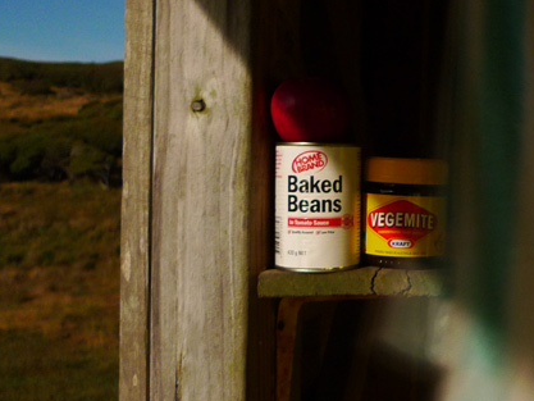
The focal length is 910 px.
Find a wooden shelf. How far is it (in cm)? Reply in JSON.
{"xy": [352, 283], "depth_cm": 77.8}
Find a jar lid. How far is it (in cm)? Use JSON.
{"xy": [406, 171], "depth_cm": 79.4}
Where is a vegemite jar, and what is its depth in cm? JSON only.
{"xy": [405, 212], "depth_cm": 79.1}
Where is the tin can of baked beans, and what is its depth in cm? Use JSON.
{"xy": [318, 206], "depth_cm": 77.8}
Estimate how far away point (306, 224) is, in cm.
78.1
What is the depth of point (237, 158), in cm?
78.6
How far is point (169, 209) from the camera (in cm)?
79.9
